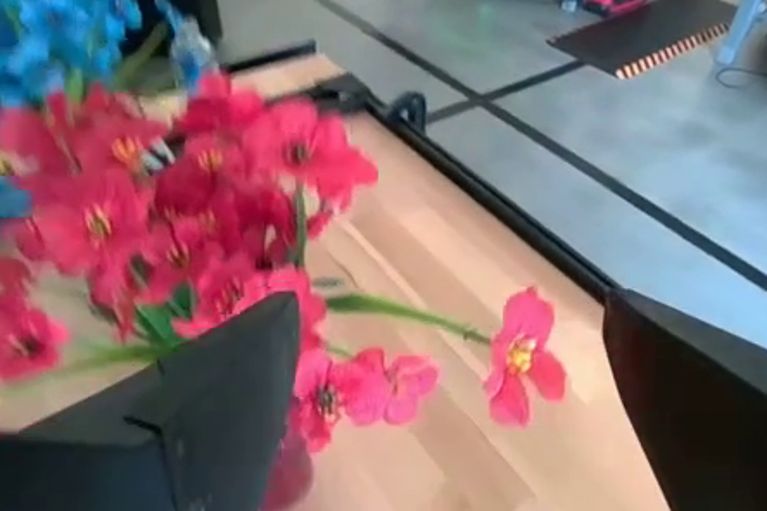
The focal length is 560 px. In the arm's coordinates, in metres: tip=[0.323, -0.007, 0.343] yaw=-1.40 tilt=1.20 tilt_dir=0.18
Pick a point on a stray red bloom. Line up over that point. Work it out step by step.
Stray red bloom: pixel (519, 353)
Spot straight below the gripper: below the image
Gap right in the image ~ 0.019 m
Gap up in the image ~ 0.018 m
Image right, in the arm's axes = (cos(yaw), sin(yaw)) = (cos(-1.40), sin(-1.40)) = (0.170, -0.985)
Image up, in the arm's axes = (-sin(yaw), cos(yaw)) = (0.985, 0.170)
Move = gap right * image right + gap up * image up = 0.019 * (0.170, -0.985) + 0.018 * (0.985, 0.170) = (0.021, -0.016) m
Target = tip + move = (0.323, -0.007) + (0.021, -0.016) = (0.344, -0.023) m
Distance to move = sqrt(0.021**2 + (-0.016)**2) = 0.026 m
Lined up before moving (within 0.02 m)? 0.026 >= 0.02, so no
